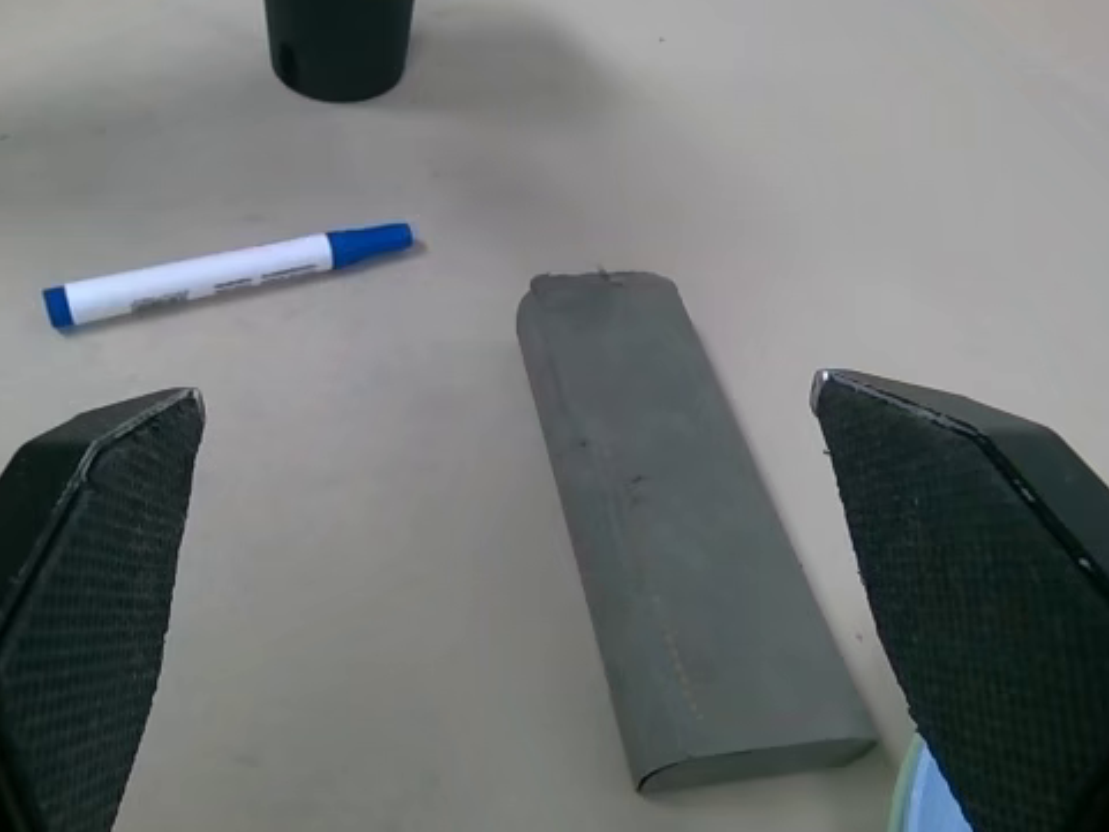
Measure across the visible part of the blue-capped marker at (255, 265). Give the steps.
Physical size ≈ 12.7 cm
Endpoints: (46, 310), (411, 232)
Apparent size = √((411 − 46)² + (310 − 232)²) = 373 px
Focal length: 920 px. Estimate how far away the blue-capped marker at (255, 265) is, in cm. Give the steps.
Distance from the camera = focal length × physical size / apparent size = 920 × 12.7 / 373 = 31.3 cm
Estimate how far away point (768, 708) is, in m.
0.211
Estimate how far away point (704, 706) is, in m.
0.210
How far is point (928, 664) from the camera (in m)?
0.080
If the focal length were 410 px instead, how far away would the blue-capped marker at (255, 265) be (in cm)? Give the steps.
Distance from the camera = focal length × physical size / apparent size = 410 × 12.7 / 373 = 14.0 cm
